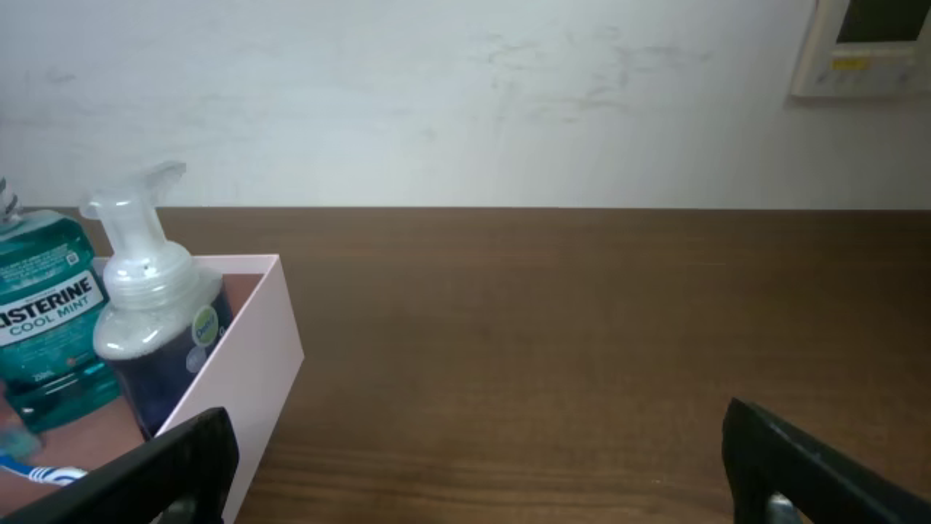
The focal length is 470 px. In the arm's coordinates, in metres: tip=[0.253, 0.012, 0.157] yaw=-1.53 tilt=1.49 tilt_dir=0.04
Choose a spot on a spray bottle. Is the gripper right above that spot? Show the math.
Spray bottle: pixel (146, 297)
Where the gripper would land: below the image
Offset right in the image ≈ -0.167 m
Offset up in the image ≈ 0.137 m
Image right, in the arm's axes = (cos(yaw), sin(yaw)) = (cos(-1.53), sin(-1.53)) = (0.041, -0.999)
Image up, in the arm's axes = (-sin(yaw), cos(yaw)) = (0.999, 0.041)
Move = offset right · image right + offset up · image up = -0.167 · (0.041, -0.999) + 0.137 · (0.999, 0.041) = (0.130, 0.172) m
New position = tip + move = (0.253, 0.012) + (0.130, 0.172) = (0.383, 0.184) m
Distance to move = √(0.130² + 0.172²) = 0.216 m
Lined up (within 0.02 m)? 0.216 ≥ 0.02, so no
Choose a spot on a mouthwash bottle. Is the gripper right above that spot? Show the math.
Mouthwash bottle: pixel (53, 328)
Where the gripper would land: below the image
Offset right in the image ≈ -0.262 m
Offset up in the image ≈ 0.170 m
Image right, in the arm's axes = (cos(yaw), sin(yaw)) = (cos(-1.53), sin(-1.53)) = (0.041, -0.999)
Image up, in the arm's axes = (-sin(yaw), cos(yaw)) = (0.999, 0.041)
Move = offset right · image right + offset up · image up = -0.262 · (0.041, -0.999) + 0.170 · (0.999, 0.041) = (0.159, 0.269) m
New position = tip + move = (0.253, 0.012) + (0.159, 0.269) = (0.412, 0.281) m
Distance to move = √(0.159² + 0.269²) = 0.312 m
Lined up (within 0.02 m)? 0.312 ≥ 0.02, so no
